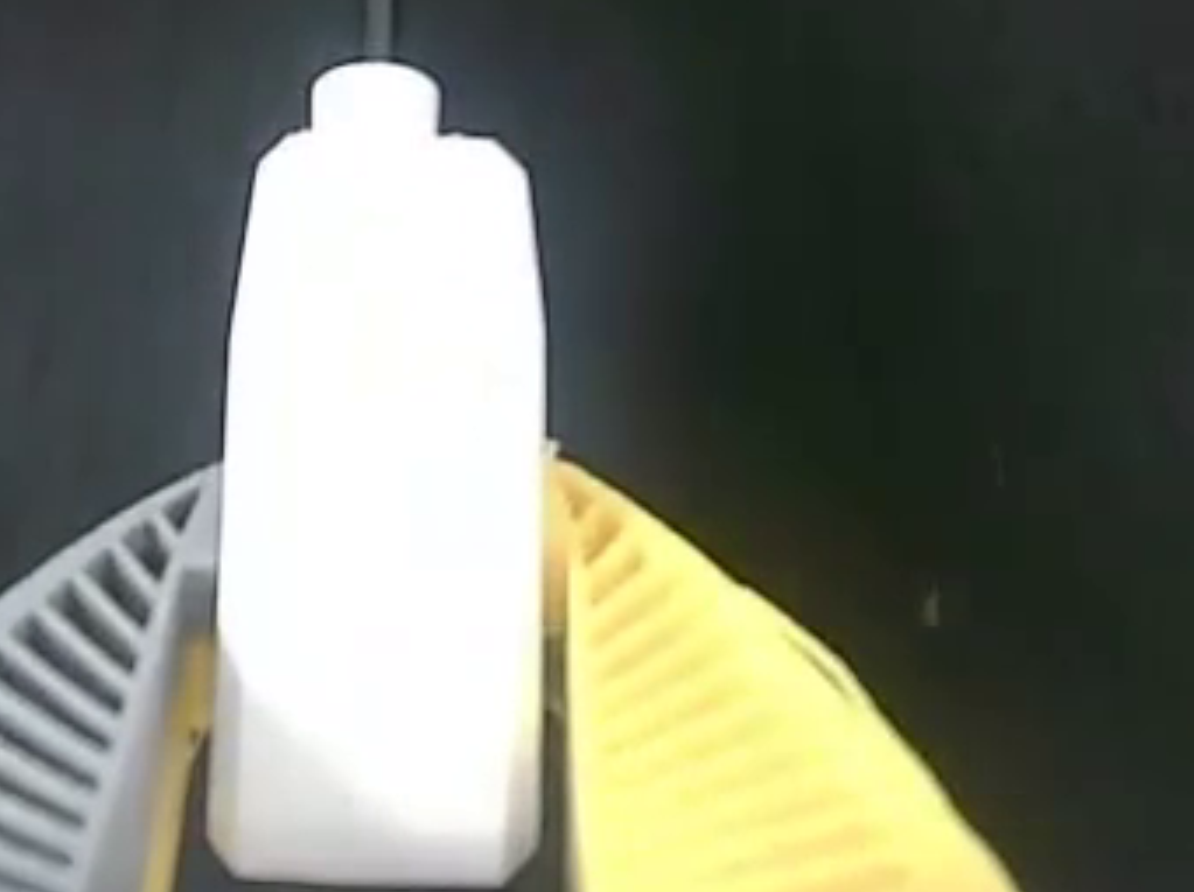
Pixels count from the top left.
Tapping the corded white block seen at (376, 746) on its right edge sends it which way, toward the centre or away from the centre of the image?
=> away from the centre
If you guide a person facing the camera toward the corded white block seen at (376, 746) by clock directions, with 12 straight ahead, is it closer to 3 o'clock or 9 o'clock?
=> 3 o'clock
